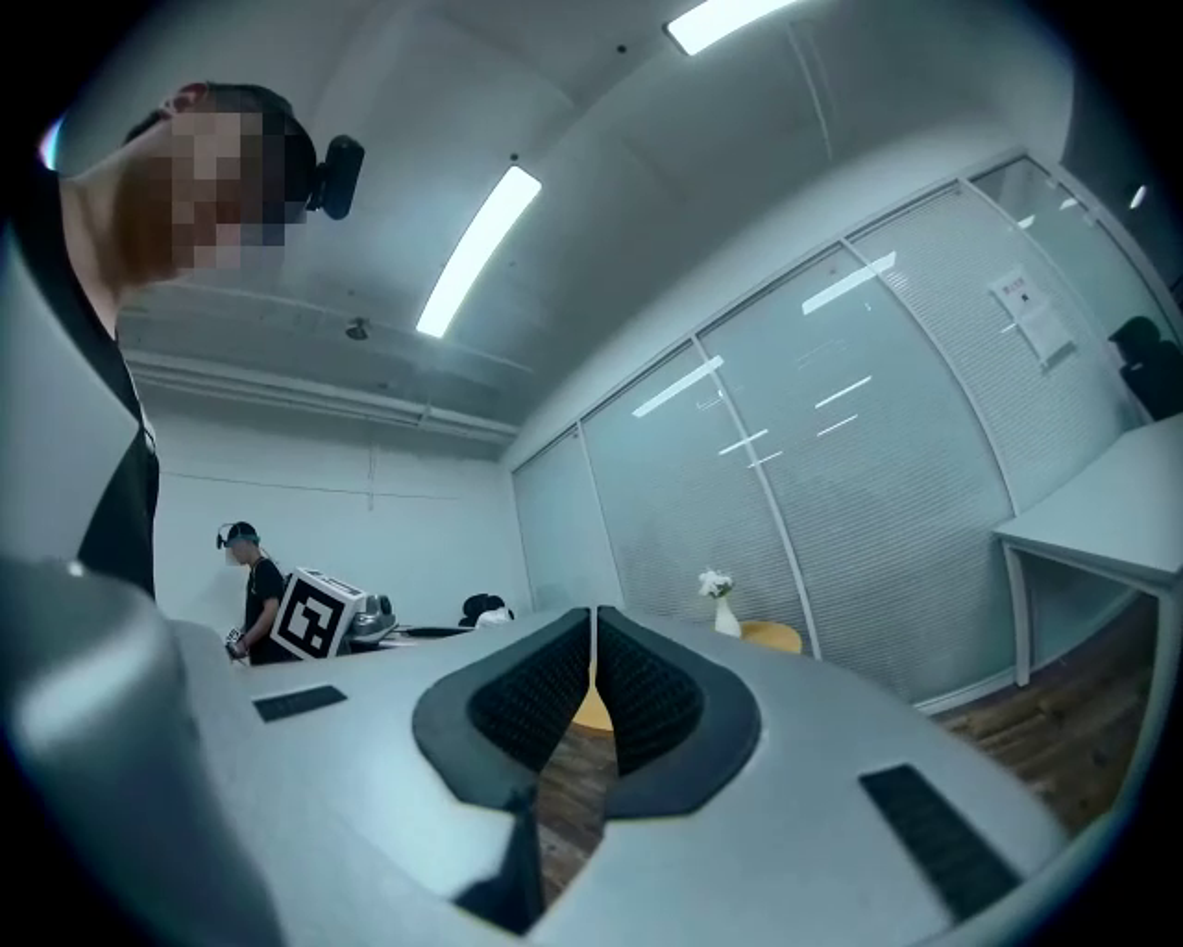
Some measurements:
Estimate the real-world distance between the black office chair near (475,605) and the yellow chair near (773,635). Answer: About 198.6 centimeters.
